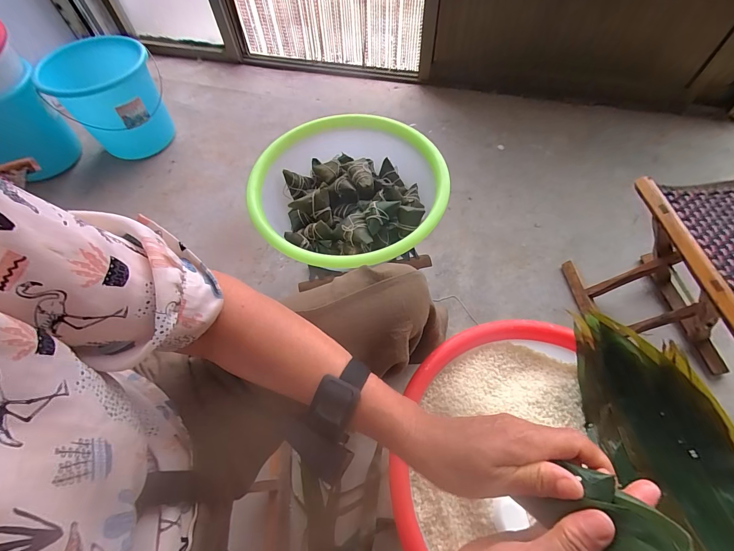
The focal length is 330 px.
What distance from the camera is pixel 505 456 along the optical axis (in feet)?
0.78

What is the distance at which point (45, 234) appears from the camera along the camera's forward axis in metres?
0.19

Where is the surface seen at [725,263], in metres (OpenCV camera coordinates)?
(0.630, -0.021, 0.580)

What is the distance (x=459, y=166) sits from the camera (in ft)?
3.81

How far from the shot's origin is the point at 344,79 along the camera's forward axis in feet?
4.80

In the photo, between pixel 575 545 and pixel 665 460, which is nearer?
pixel 575 545

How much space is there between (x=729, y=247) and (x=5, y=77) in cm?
200.4

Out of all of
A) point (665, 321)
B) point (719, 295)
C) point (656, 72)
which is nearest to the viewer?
point (719, 295)

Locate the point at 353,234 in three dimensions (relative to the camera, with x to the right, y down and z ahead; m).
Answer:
(-0.025, -0.076, 0.610)

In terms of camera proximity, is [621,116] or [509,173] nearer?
[509,173]

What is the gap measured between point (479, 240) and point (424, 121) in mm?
590

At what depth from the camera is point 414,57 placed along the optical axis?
1.51 metres

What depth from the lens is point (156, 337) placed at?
23.9 cm

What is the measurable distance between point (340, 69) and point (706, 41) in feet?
4.54

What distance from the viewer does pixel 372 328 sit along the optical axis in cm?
34.2

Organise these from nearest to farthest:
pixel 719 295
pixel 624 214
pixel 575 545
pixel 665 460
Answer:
1. pixel 575 545
2. pixel 665 460
3. pixel 719 295
4. pixel 624 214

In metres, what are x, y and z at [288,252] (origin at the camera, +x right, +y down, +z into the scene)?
(-0.129, -0.037, 0.543)

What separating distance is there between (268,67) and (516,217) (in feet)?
4.40

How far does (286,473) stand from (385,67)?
164.6 cm

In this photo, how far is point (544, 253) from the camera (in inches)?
38.40

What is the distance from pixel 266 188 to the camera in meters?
0.71

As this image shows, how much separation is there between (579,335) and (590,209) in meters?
0.80

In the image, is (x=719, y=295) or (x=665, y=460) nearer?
(x=665, y=460)
